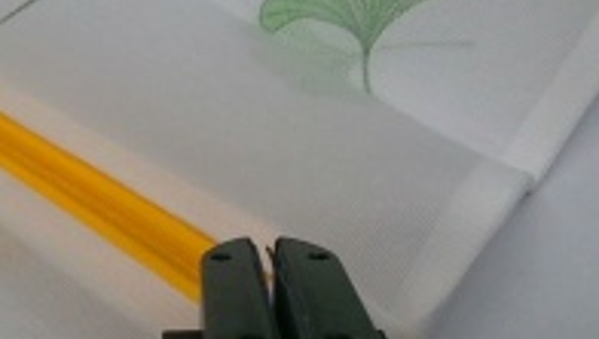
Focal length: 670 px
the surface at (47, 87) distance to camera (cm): 17.8
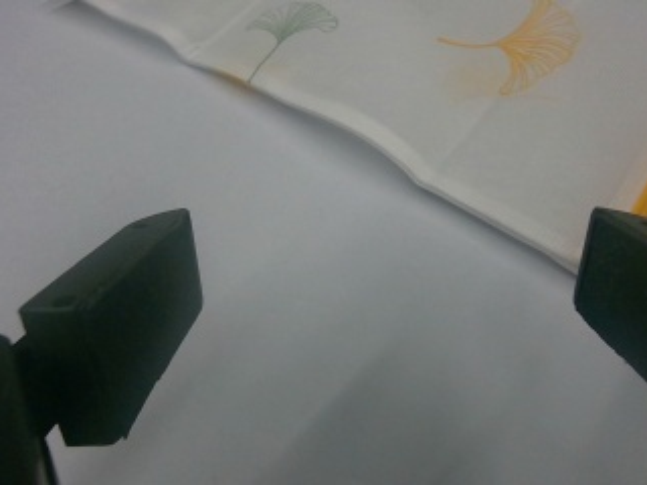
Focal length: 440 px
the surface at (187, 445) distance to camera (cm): 12.4
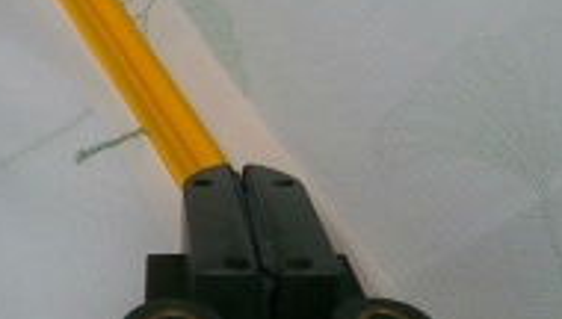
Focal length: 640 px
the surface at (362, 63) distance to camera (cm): 14.0
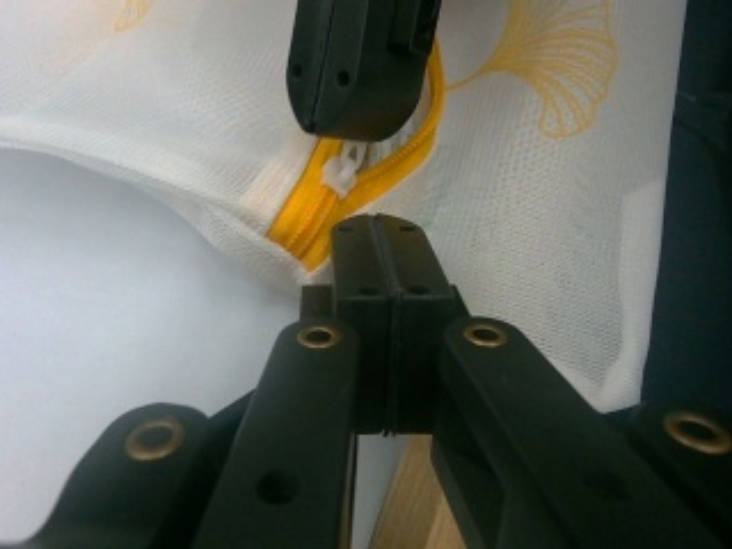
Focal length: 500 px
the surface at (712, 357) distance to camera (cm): 16.3
